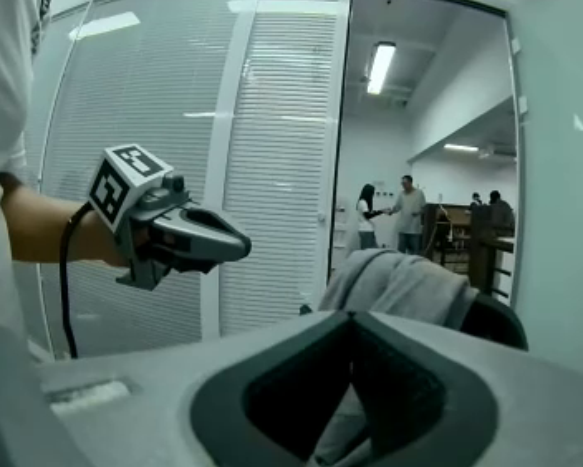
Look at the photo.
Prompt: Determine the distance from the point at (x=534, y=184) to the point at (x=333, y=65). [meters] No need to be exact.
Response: 1.16

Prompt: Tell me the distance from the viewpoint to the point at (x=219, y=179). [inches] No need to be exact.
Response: 45

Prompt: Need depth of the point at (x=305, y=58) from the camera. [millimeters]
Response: 993

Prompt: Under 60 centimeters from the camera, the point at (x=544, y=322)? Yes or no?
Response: no

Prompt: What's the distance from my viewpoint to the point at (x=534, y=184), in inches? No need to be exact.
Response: 33

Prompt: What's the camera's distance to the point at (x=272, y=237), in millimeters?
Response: 1133

